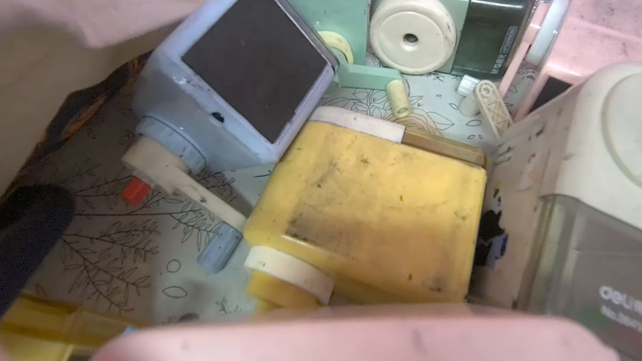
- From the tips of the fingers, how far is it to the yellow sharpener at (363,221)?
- About 3.7 centimeters.
